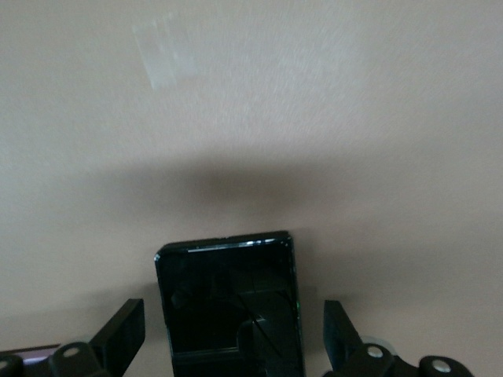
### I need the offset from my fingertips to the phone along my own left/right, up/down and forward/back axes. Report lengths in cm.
0.2 cm left, 1.2 cm up and 1.1 cm back

